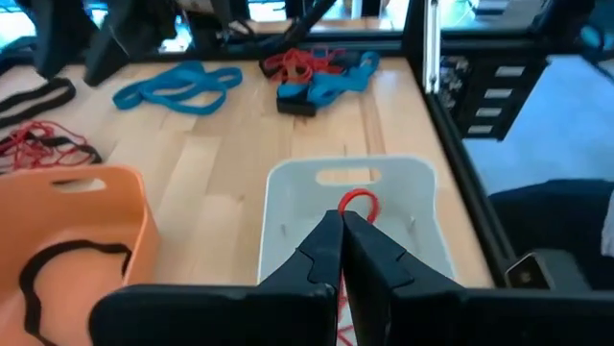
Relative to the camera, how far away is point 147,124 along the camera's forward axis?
0.436 m

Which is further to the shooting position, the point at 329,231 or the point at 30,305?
the point at 30,305

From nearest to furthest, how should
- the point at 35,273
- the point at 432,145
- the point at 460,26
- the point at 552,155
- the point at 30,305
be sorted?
the point at 30,305
the point at 35,273
the point at 432,145
the point at 460,26
the point at 552,155

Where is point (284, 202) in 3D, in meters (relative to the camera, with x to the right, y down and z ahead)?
(-0.023, 0.024, 0.282)

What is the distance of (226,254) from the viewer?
297mm

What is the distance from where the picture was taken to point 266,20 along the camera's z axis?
0.618 meters

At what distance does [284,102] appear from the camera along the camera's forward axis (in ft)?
1.423

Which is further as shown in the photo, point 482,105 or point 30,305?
point 482,105

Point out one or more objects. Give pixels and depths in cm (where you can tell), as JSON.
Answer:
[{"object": "red rubber band", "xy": [357, 200]}, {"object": "pale whitish basket", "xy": [287, 192], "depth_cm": 27.8}]

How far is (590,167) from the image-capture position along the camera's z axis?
150.2 cm

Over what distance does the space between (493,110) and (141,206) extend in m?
0.617

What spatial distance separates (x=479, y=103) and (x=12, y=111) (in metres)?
0.780

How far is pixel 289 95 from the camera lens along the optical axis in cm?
44.1

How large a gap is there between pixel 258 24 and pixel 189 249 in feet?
1.553

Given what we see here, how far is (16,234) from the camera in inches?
11.03

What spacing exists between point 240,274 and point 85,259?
150 millimetres

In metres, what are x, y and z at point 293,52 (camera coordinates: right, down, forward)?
(-0.027, -0.199, 0.498)

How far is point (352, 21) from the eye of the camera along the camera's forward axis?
2.064 ft
